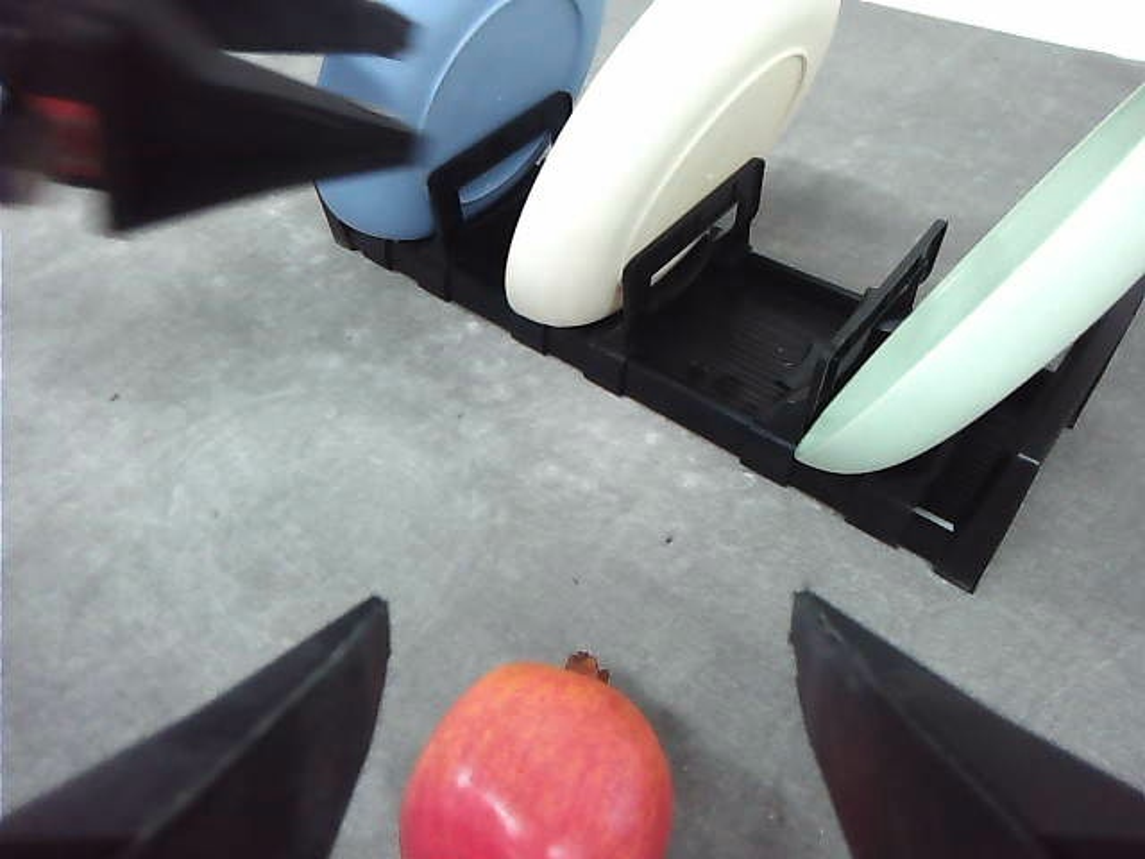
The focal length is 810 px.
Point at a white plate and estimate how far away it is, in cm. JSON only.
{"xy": [698, 93], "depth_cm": 27.7}
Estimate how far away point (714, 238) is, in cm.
42.4
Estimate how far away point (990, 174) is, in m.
0.496
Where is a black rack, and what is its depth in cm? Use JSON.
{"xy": [741, 344], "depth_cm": 40.6}
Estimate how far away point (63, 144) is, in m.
0.211
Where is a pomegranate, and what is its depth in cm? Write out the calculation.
Position in the image: (542, 765)
Endpoints: (421, 756), (664, 756)
Apparent span = 664 − 421 = 243 px
Real span ≈ 7.0 cm
Depth = focal length × real span ÷ apparent span = 810 × 7.0 ÷ 243 = 23.3 cm
